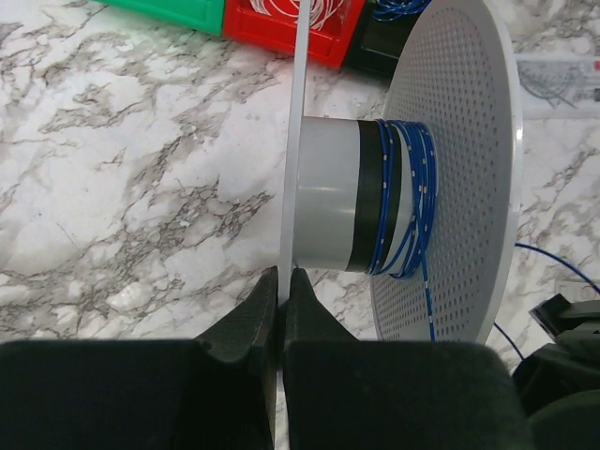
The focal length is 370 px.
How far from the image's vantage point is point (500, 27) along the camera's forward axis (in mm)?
115

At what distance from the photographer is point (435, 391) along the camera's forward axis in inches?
1.20

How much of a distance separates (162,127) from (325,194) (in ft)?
0.853

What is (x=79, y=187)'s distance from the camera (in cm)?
33.7

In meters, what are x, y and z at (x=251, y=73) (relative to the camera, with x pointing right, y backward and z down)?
(-0.054, -0.381, -0.162)

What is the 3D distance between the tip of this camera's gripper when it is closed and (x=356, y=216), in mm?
42

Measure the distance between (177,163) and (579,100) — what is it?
513 mm

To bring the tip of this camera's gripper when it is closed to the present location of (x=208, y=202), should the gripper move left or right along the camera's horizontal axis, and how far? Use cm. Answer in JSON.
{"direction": "left", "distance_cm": 8.7}

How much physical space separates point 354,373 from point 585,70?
628mm

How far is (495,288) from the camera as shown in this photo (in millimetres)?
112

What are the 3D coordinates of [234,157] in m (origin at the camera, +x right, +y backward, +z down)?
(-0.069, -0.372, -0.073)

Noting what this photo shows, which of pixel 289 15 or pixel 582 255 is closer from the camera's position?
pixel 289 15

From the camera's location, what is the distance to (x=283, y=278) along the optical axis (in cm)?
11.2

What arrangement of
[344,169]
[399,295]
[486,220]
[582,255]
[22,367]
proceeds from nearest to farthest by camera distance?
[22,367] < [486,220] < [344,169] < [399,295] < [582,255]

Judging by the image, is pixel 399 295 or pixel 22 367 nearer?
pixel 22 367

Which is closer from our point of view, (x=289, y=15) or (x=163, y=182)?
(x=163, y=182)

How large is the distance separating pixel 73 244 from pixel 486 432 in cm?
37.9

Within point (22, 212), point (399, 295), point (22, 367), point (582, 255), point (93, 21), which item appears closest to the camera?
point (22, 367)

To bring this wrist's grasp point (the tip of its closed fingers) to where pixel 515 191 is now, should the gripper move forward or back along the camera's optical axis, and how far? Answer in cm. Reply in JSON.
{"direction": "back", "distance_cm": 4.2}

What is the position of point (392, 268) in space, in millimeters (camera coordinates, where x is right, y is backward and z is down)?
(44, -183, 19)

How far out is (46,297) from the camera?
32.6cm

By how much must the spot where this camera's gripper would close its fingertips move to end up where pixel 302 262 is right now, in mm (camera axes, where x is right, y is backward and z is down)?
(6, -32, -3)

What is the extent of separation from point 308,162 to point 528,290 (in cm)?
40.7

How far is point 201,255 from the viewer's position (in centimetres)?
35.9

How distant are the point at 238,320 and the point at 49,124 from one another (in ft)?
1.143

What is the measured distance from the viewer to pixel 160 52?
362 millimetres

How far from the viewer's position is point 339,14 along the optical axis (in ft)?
1.240
